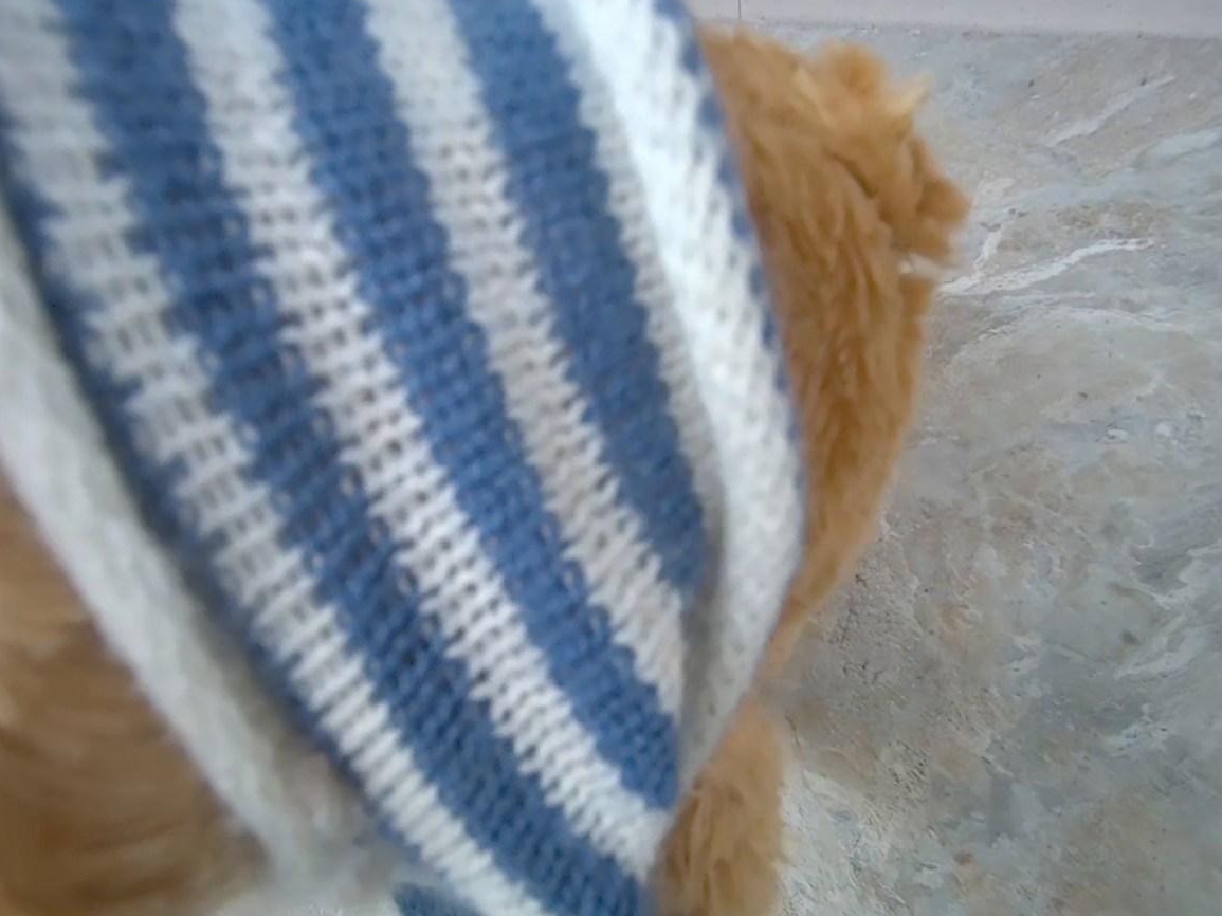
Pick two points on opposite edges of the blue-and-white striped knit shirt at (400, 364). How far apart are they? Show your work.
Physical size ≈ 5.7 cm
Edges: (11, 482), (758, 257)
Apparent size = √((758 - 11)² + (482 - 257)²) = 780 px
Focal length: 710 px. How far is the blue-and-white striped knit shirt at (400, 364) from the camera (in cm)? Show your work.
Distance from the camera = focal length · physical size / apparent size = 710 · 5.7 / 780 = 5.2 cm
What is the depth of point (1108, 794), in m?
0.226
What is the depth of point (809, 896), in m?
0.233
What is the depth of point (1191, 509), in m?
0.264
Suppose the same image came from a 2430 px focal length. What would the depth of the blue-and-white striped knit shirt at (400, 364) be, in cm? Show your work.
Distance from the camera = focal length · physical size / apparent size = 2430 · 5.7 / 780 = 17.8 cm
